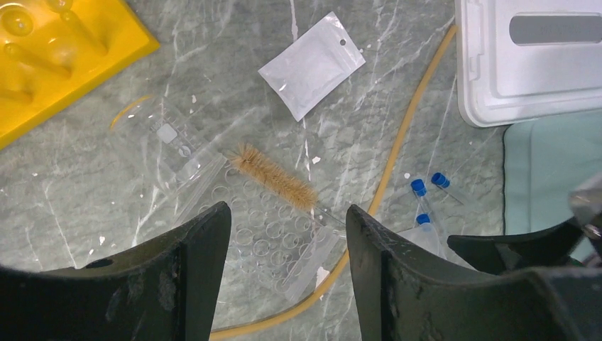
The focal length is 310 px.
For the white packet seen at x=308, y=70, the width is 5.7 cm.
The segment joining the white packet seen at x=308, y=70 and the tan rubber tube seen at x=295, y=309 has a length of 24.3 cm.
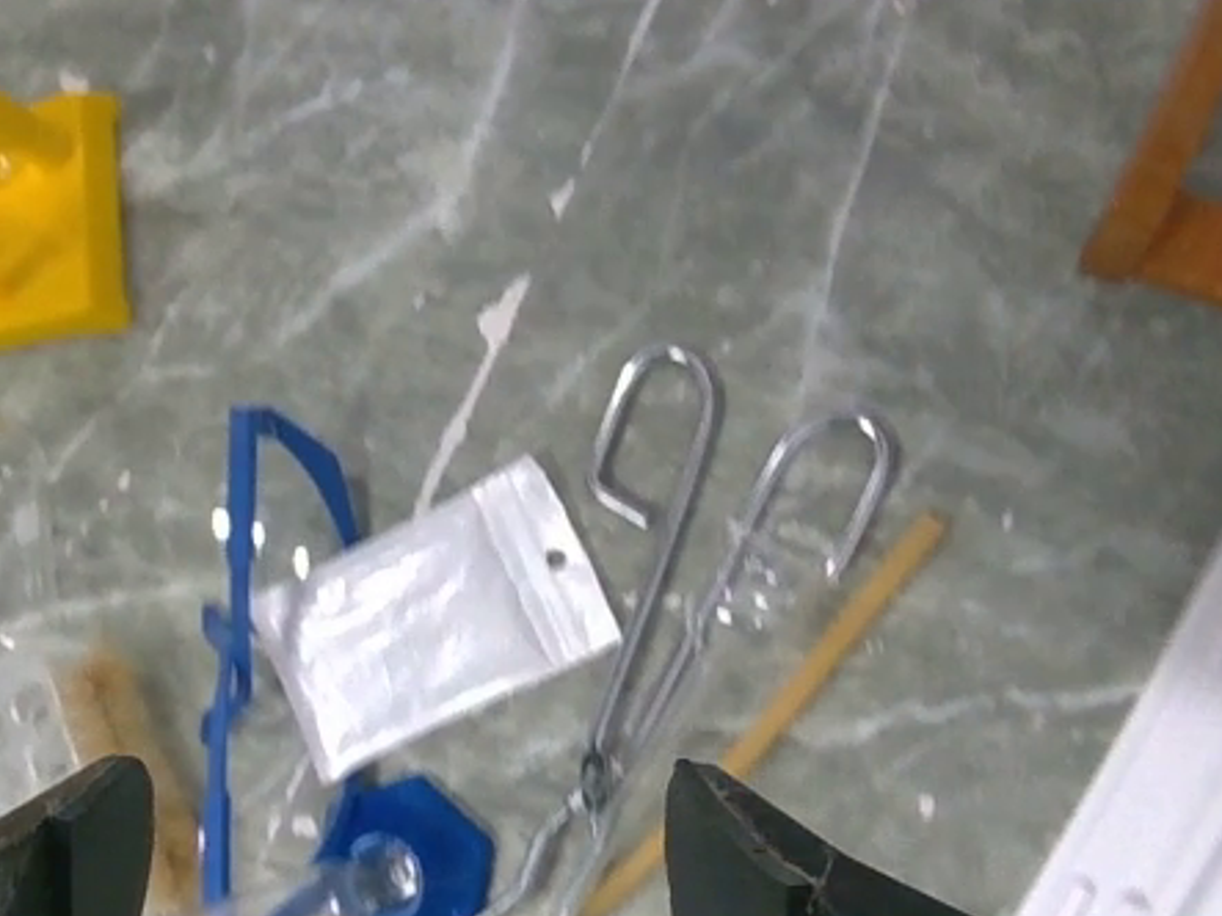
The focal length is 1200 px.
The segment joining the white packet seen at x=451, y=613 and the tan brush seen at x=108, y=724 has a length of 11.4 cm.
